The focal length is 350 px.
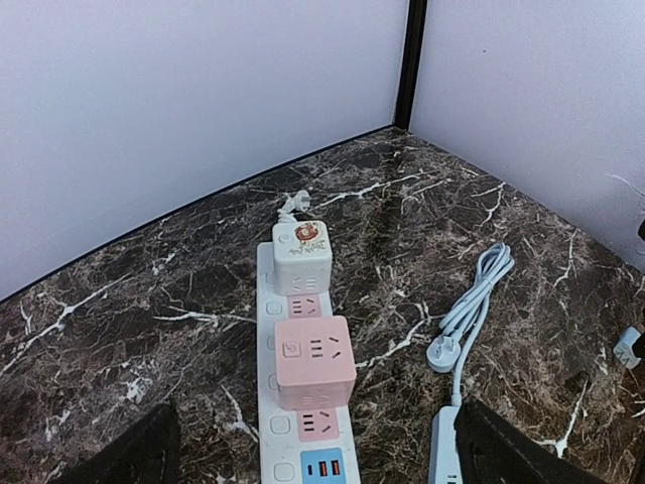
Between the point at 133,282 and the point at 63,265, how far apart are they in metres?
0.16

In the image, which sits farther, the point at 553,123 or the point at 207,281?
the point at 553,123

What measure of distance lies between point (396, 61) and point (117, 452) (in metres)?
0.84

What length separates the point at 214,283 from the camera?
1.361ft

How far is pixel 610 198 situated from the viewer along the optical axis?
49.9 cm

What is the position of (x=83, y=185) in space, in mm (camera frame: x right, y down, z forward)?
(-327, -82, 411)

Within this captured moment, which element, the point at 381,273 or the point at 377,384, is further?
the point at 381,273

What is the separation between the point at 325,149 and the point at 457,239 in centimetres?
32.2

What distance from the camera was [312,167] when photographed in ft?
2.03

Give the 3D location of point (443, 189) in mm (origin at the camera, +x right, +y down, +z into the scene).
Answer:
(232, -97, 583)

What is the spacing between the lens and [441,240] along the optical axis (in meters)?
0.48

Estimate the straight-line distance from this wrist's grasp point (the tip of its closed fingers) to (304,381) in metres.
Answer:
0.15

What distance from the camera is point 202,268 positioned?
433mm

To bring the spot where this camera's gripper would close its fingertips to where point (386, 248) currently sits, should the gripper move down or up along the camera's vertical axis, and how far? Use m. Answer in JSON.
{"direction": "up", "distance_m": 0.047}

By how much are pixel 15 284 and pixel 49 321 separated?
0.411ft

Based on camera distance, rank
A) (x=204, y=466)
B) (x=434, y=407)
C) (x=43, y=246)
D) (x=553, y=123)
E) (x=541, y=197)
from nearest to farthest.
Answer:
1. (x=204, y=466)
2. (x=434, y=407)
3. (x=43, y=246)
4. (x=553, y=123)
5. (x=541, y=197)

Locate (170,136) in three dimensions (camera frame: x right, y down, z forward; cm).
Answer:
(-21.5, -16.0, 47.3)

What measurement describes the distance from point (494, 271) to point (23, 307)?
2.075 ft

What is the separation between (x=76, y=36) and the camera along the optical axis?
300 mm

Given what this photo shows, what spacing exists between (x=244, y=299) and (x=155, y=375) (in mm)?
136

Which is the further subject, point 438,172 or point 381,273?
point 438,172

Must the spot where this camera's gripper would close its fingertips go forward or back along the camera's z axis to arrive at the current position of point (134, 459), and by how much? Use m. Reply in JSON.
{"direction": "back", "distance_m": 0.029}

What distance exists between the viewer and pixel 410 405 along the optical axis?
306mm

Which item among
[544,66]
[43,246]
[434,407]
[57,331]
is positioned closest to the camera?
[434,407]

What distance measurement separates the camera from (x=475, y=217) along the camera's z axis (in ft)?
1.73

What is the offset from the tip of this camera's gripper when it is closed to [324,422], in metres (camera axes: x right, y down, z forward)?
(0.006, 0.098, 0.174)

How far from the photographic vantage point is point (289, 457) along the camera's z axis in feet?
0.80
